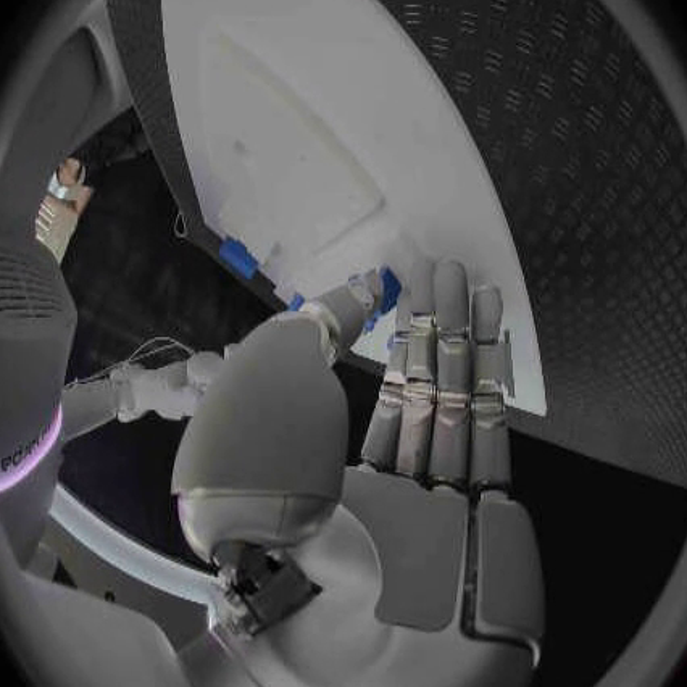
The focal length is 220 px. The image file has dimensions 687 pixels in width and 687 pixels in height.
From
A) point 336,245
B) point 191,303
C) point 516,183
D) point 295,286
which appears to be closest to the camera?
point 516,183

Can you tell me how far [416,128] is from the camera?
0.066 m

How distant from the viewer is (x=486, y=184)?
0.067 meters

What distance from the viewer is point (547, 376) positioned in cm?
12.7

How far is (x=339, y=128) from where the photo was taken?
83 millimetres

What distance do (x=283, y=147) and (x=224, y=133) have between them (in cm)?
5.5

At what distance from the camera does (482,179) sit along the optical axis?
0.067 meters

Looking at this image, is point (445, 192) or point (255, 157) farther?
point (255, 157)

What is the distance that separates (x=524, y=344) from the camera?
118 mm

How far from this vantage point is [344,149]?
9.0 cm

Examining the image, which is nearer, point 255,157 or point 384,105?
point 384,105

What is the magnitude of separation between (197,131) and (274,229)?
0.099 m

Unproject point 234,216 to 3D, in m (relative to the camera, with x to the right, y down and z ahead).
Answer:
(-0.112, -0.104, 0.196)

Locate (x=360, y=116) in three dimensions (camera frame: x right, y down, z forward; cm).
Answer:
(0.6, -7.6, 7.4)

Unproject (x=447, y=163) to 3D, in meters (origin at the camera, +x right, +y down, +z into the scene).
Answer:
(0.041, -0.058, 0.071)

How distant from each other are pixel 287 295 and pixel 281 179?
0.224 m

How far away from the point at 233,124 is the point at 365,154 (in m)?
0.087

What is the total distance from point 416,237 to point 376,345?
216 millimetres

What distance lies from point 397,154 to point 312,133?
0.130ft

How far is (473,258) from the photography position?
99 mm

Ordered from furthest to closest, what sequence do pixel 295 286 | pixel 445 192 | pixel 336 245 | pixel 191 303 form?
pixel 191 303, pixel 295 286, pixel 336 245, pixel 445 192

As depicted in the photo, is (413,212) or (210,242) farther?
(210,242)

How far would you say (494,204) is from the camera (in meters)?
0.071
